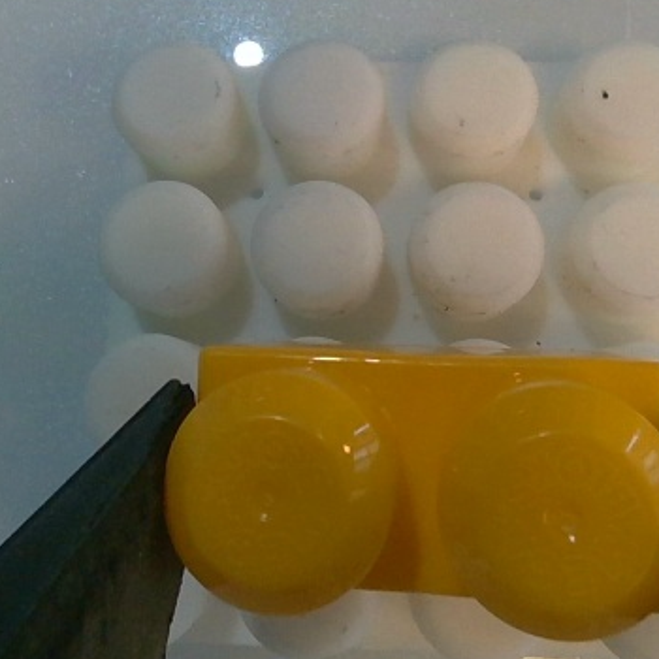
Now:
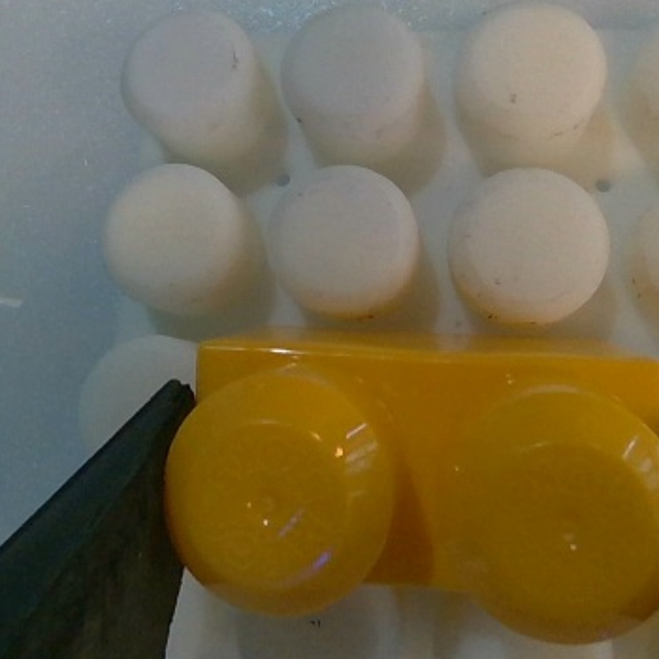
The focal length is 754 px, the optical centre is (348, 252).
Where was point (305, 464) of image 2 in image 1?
moved
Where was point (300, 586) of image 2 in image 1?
moved
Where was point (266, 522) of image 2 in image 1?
moved
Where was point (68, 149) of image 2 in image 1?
[55, 174]
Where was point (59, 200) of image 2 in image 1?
[48, 220]
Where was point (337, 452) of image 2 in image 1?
moved
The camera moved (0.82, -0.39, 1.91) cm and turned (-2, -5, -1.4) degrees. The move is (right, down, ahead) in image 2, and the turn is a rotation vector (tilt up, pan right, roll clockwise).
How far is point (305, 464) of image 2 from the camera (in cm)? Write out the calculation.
In image 1: it moved, so can't triangulate
Estimated depth: about 7.6 cm
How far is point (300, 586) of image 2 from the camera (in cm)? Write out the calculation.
In image 1: it moved, so can't triangulate
Estimated depth: about 7.5 cm
